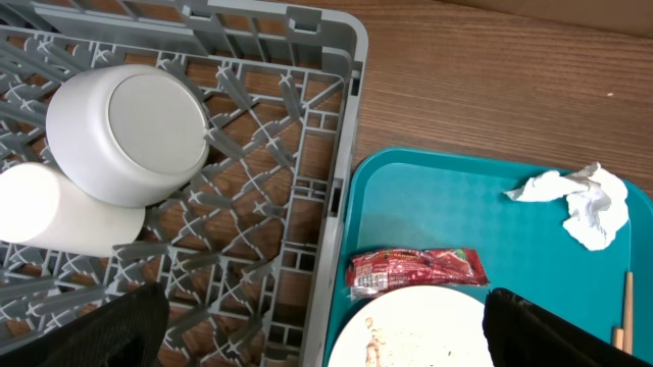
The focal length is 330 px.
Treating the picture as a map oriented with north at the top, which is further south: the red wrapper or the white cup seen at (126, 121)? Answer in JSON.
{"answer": "the red wrapper"}
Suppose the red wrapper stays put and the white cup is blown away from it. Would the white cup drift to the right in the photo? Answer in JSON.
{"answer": "no"}
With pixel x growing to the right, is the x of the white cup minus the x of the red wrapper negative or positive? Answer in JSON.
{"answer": "negative"}
